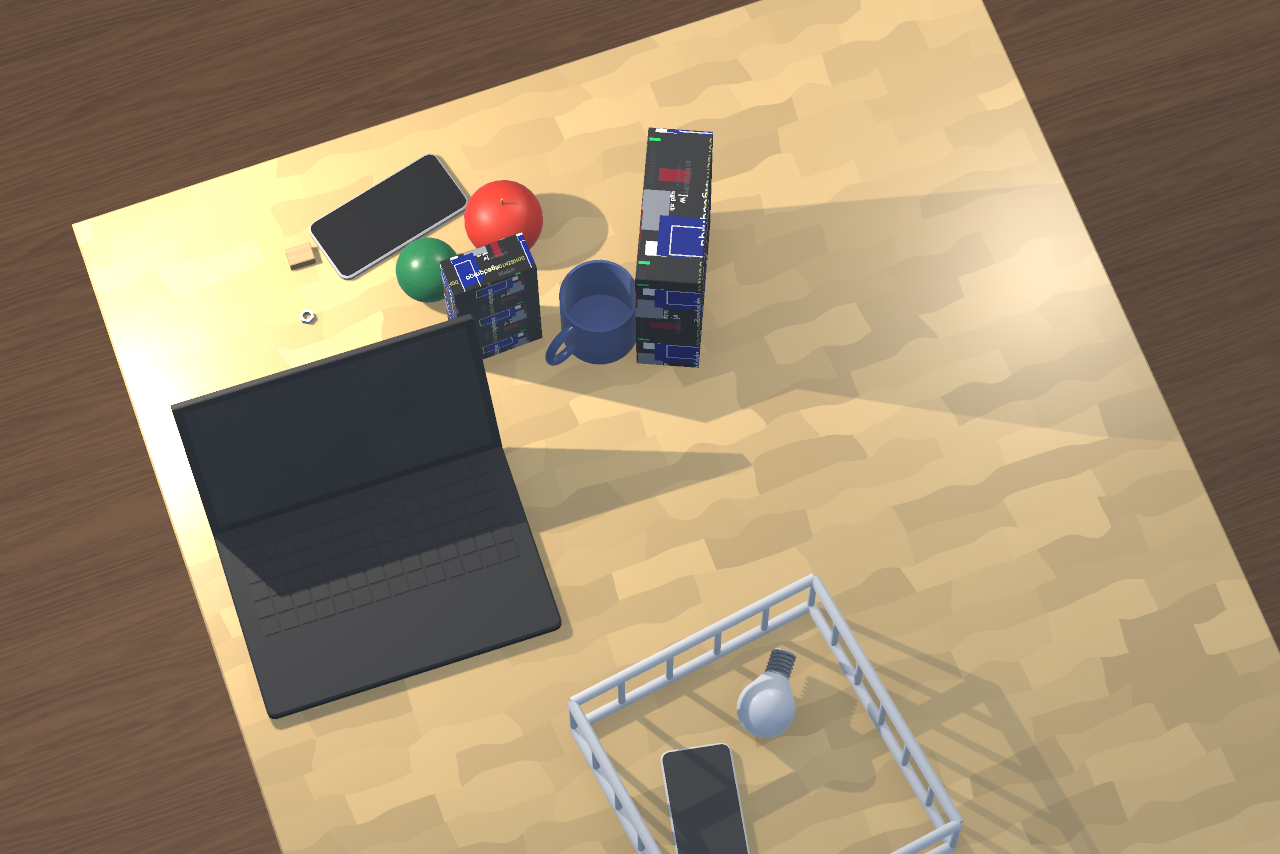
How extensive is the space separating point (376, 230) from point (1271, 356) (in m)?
1.36

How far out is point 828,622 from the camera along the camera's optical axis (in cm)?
337.7

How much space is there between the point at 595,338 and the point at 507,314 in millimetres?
92

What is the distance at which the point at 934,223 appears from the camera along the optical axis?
353.8 cm

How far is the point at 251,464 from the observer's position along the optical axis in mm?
3348

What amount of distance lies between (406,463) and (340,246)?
0.26 meters

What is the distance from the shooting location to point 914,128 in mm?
3579

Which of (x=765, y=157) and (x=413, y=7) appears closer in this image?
(x=765, y=157)

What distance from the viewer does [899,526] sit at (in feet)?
11.20

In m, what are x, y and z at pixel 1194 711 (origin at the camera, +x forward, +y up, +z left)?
(3.340, -0.279, -0.543)

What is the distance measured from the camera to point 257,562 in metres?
3.39

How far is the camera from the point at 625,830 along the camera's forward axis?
328.9 cm

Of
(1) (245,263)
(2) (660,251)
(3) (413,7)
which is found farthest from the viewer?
(3) (413,7)

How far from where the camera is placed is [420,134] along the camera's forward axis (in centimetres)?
358.0

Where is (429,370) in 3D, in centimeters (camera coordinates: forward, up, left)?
(333.1, 5.5, 20.6)

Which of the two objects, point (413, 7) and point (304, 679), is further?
point (413, 7)

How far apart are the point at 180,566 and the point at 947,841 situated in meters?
1.32
